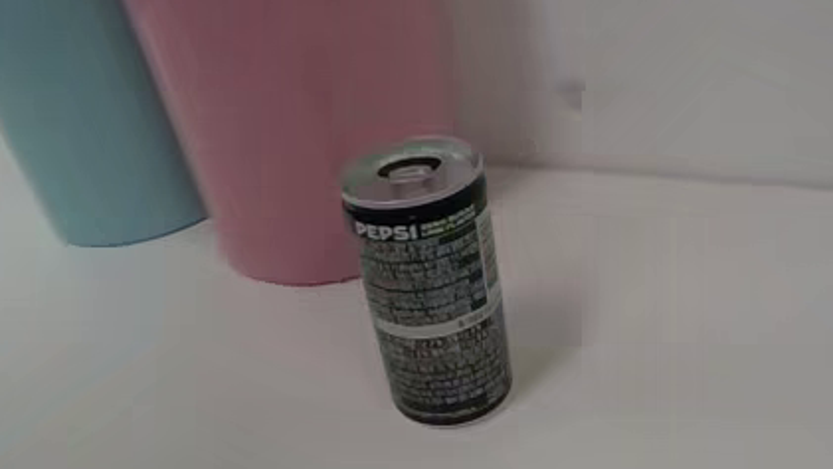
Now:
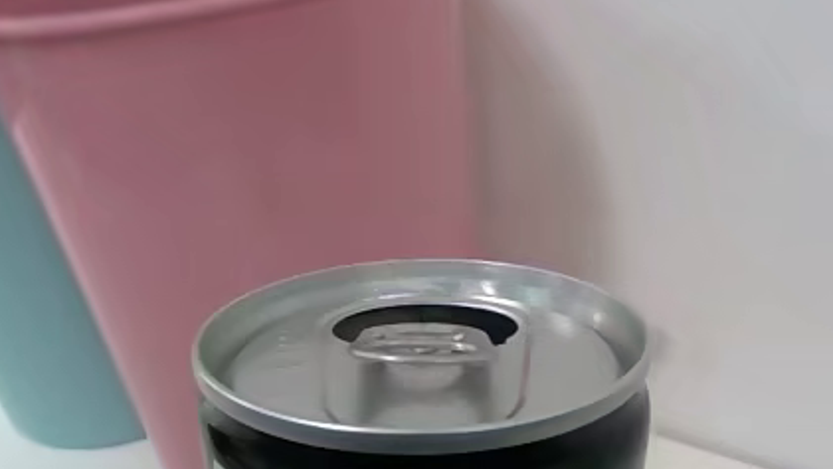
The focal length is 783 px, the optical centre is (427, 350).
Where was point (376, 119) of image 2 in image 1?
out of view
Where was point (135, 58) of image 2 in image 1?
out of view
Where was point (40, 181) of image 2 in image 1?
out of view
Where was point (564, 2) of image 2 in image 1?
out of view
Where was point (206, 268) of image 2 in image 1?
[256, 9]
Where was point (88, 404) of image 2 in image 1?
[136, 204]
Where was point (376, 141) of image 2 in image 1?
out of view
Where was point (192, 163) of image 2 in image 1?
out of view
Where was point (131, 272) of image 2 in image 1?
[200, 21]
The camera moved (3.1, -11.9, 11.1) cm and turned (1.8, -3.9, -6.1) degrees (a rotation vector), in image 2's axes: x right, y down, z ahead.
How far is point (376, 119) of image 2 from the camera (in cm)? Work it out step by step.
Match in image 1: out of view, so can't triangulate
Estimated depth ≈ 22.5 cm
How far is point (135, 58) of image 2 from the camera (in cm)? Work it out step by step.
Match in image 1: out of view, so can't triangulate
Estimated depth ≈ 19.2 cm
